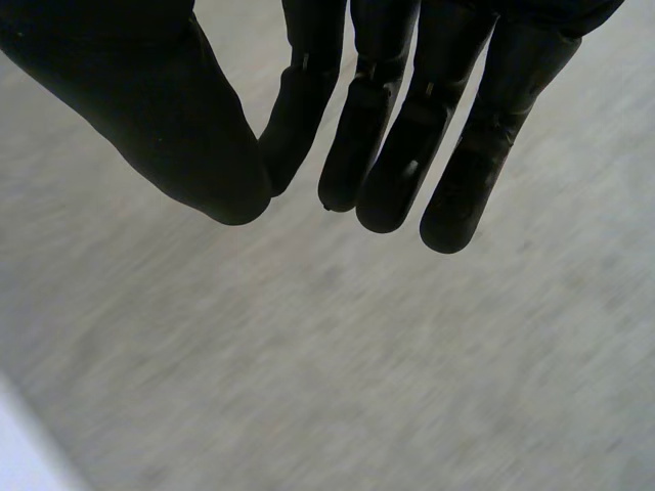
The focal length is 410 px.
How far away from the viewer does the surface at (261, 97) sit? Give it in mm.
630 mm
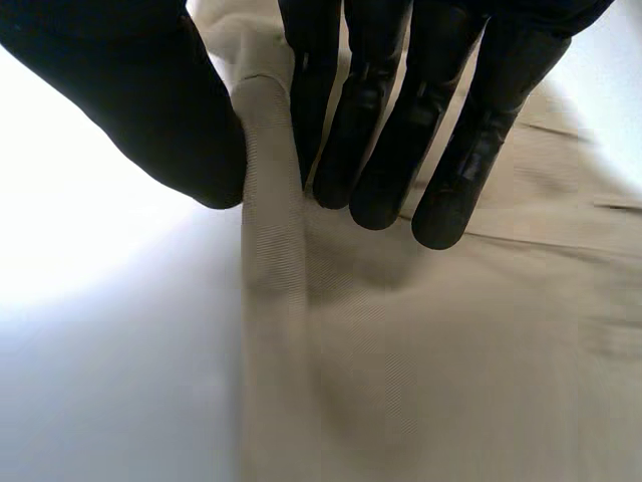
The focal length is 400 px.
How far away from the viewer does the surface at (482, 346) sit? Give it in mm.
180 mm
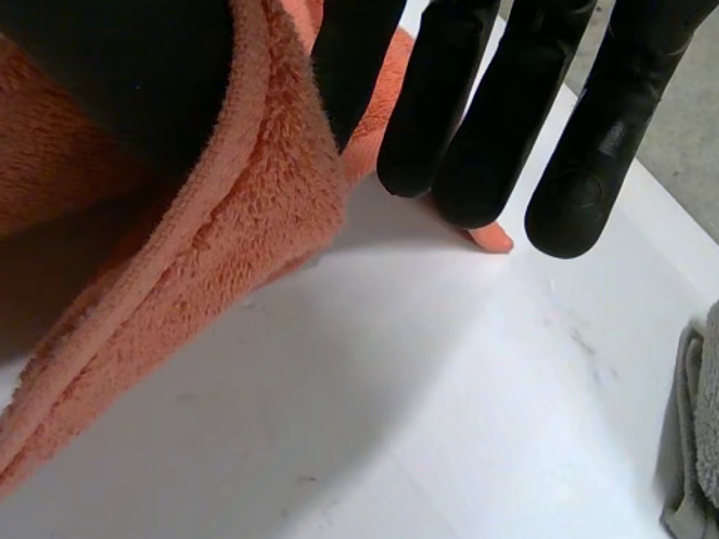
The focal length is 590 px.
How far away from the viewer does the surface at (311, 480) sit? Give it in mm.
186 mm
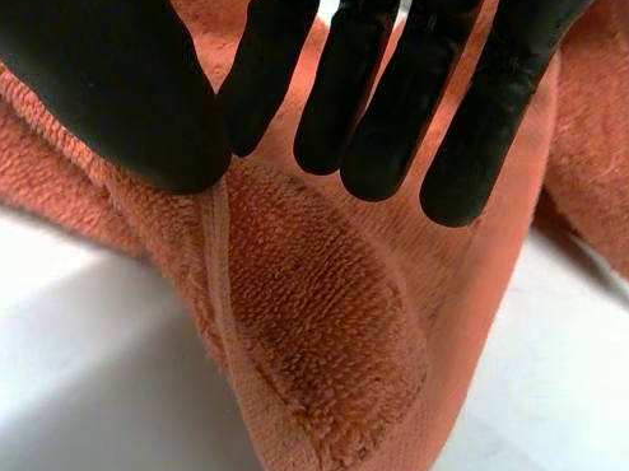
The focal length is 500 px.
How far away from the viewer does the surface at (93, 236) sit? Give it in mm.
130 mm
